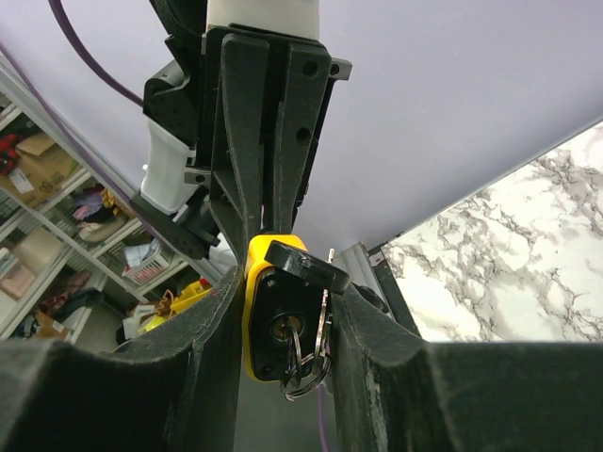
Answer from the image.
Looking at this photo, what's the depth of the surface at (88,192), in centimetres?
215.2
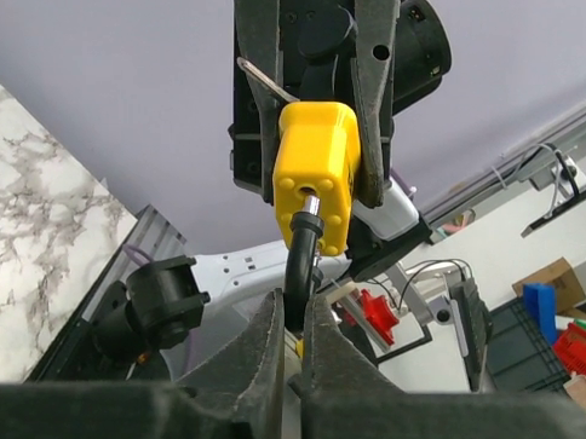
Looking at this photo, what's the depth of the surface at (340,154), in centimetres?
15.1
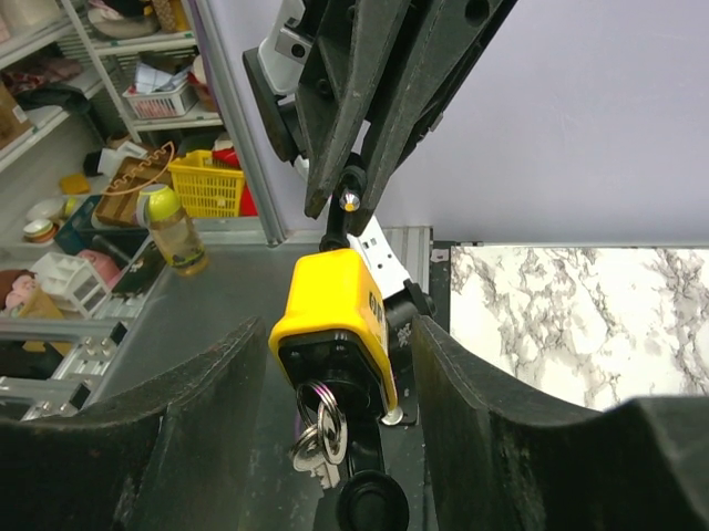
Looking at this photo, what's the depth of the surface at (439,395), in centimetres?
10.5
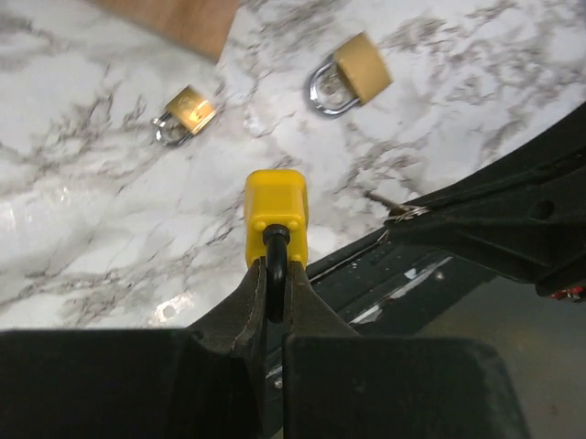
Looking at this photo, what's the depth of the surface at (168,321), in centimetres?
33.9
